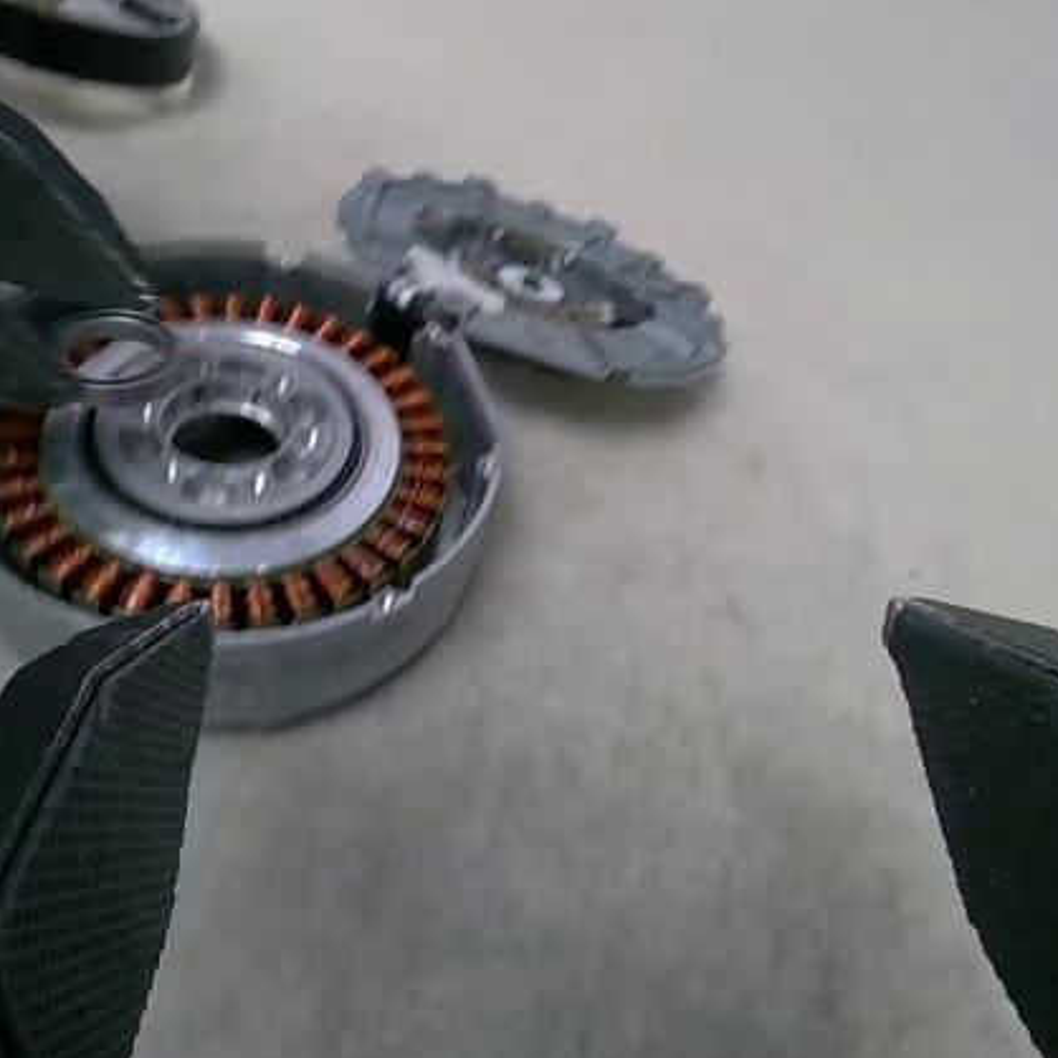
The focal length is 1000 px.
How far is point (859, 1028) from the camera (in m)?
0.106
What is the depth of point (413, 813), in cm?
11.8
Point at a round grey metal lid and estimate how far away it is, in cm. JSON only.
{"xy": [540, 284], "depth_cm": 17.1}
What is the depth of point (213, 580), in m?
0.116
